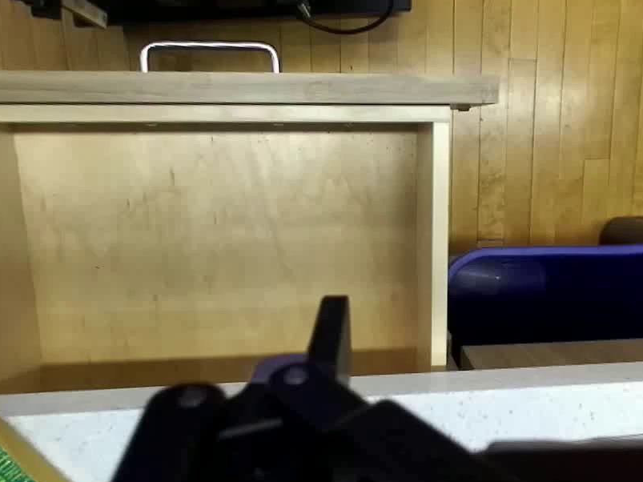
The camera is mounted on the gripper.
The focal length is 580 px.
1. Is the point at 589,152 further away from the camera than the point at 439,332?
yes
2. distance from camera to the point at 381,24? Report lengths in meters. Number only.
1.176
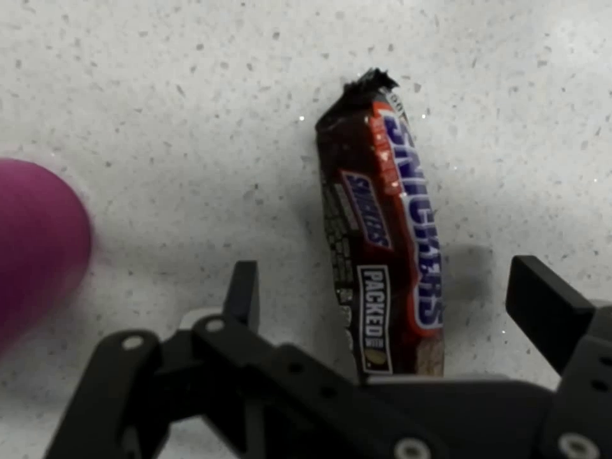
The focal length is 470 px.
3. distance from camera to the point at 389,77? Report lengths in meters. Number only.
0.145
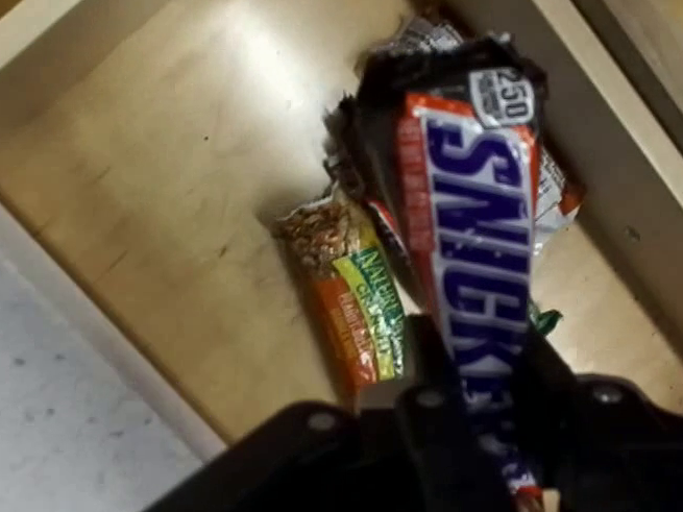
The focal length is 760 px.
4. distance from camera to the point at 679,171? Report lengths in meters. Number only.
0.302
